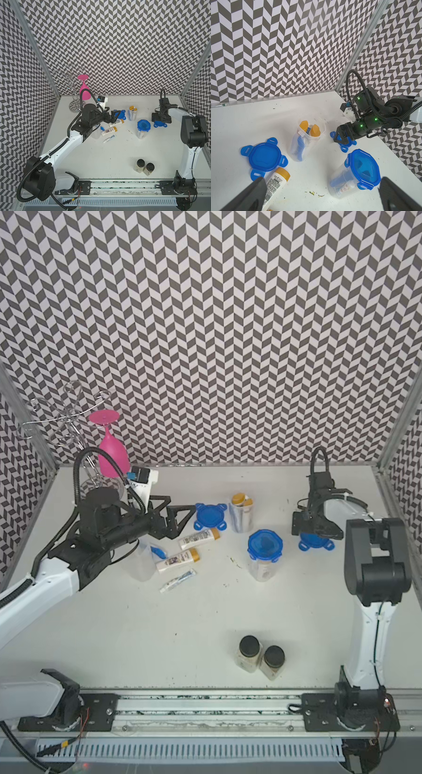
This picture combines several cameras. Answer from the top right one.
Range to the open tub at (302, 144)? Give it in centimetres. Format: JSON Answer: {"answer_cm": 31.3}
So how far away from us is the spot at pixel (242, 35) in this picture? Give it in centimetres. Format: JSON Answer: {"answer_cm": 35.8}
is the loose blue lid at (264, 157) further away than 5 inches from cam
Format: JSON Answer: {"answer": true}
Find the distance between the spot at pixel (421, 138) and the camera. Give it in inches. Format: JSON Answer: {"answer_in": 22.4}
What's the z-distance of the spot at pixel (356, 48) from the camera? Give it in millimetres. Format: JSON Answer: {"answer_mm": 725}
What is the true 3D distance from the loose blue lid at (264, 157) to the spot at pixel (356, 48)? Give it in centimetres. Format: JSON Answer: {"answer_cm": 72.0}
